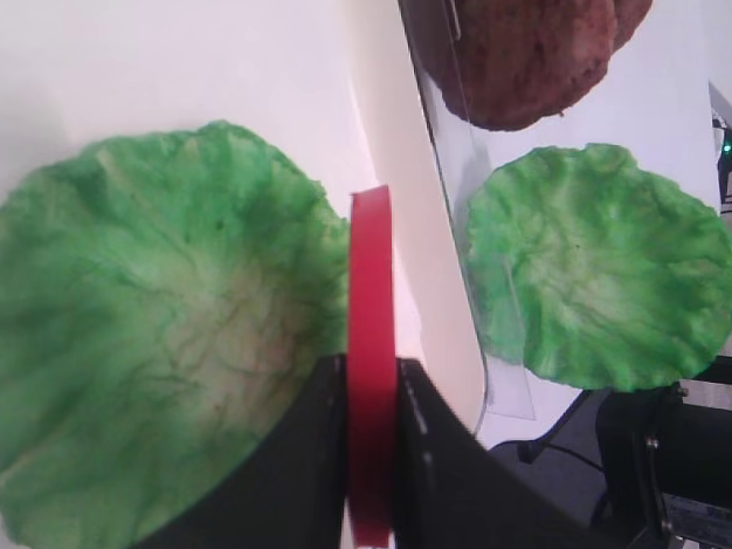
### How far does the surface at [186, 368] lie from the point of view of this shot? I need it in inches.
Close to 6.0 in.

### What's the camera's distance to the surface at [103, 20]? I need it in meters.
0.151 m.

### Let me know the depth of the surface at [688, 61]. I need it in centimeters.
The camera is 47.5 cm from the surface at [688, 61].

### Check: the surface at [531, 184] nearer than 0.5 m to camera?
Yes

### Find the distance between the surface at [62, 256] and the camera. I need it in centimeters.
The camera is 13.0 cm from the surface at [62, 256].

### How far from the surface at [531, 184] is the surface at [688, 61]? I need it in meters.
It comes to 0.326 m.

